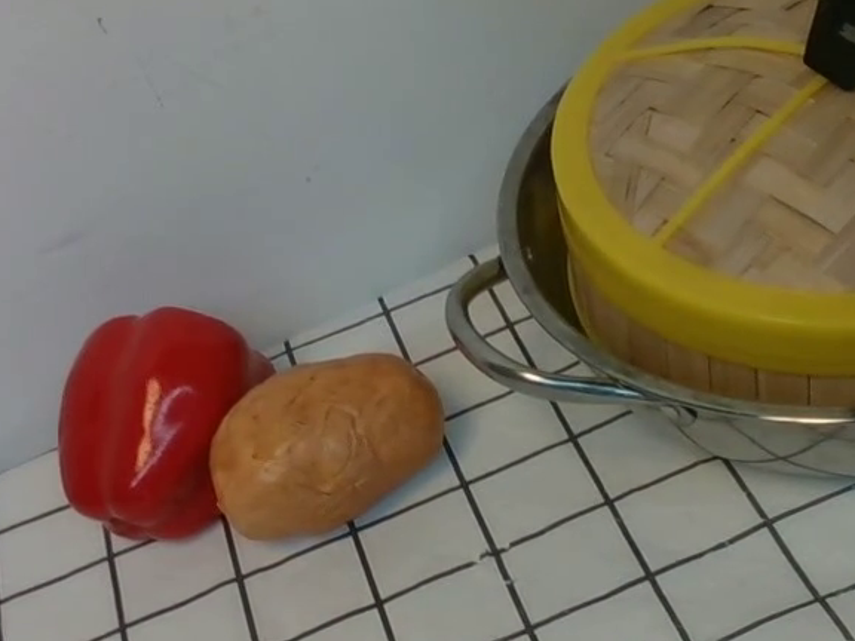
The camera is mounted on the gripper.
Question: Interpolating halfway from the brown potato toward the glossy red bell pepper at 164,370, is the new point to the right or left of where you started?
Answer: Left

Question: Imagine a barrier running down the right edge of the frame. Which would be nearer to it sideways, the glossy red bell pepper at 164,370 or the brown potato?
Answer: The brown potato

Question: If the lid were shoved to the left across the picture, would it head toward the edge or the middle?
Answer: The middle

